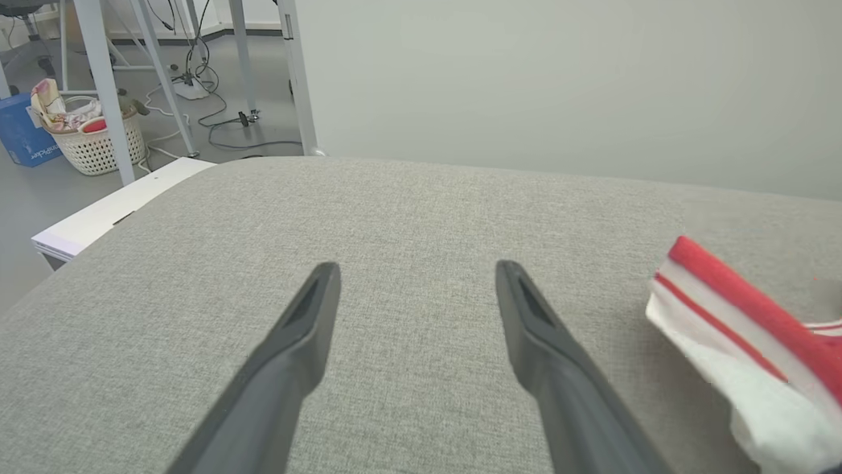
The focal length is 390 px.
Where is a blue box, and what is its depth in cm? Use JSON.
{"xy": [28, 141], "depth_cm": 120.0}
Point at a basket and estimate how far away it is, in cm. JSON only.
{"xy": [85, 149], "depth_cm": 113.4}
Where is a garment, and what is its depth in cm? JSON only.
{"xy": [743, 346], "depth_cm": 14.6}
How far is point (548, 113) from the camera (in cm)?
55.7
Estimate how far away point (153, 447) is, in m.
0.171
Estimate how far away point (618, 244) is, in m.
0.270
